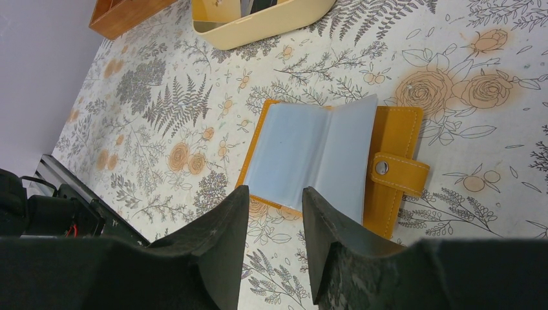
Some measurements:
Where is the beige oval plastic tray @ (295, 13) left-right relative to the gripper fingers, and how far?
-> right by 0.8 in
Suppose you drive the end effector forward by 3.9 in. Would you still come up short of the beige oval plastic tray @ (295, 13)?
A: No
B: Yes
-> B
